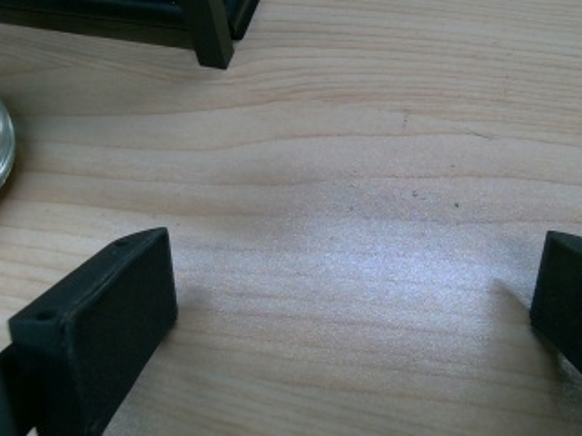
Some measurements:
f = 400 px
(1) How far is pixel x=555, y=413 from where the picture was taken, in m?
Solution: 0.117 m
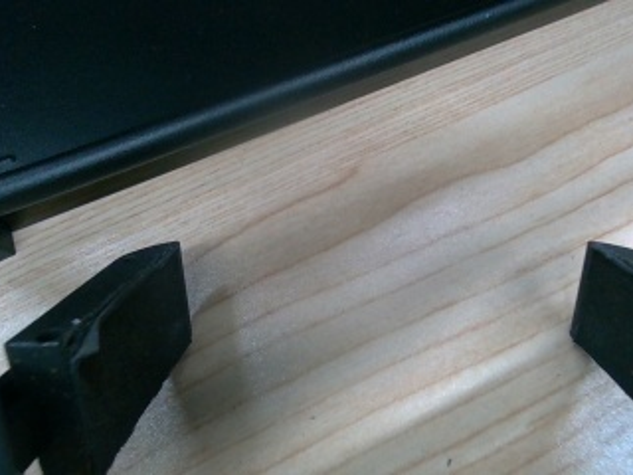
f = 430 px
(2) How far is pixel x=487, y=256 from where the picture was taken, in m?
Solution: 0.171 m
